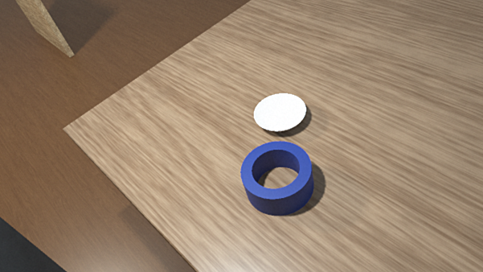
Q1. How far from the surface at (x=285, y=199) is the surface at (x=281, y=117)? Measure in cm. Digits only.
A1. 20.9

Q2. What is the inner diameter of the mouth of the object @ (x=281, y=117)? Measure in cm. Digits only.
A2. 9.4

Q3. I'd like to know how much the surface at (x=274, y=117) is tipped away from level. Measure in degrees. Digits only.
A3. 0

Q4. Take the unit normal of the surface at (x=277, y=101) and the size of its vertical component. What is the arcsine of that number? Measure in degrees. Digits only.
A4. 45

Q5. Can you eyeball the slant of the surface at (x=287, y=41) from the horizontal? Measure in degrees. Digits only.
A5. 0

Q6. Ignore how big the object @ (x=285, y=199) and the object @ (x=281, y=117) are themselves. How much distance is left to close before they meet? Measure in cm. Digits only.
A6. 4.5

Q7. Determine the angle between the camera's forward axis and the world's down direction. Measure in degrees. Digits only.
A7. 44

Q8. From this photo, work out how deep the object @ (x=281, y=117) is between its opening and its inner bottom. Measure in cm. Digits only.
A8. 1.9

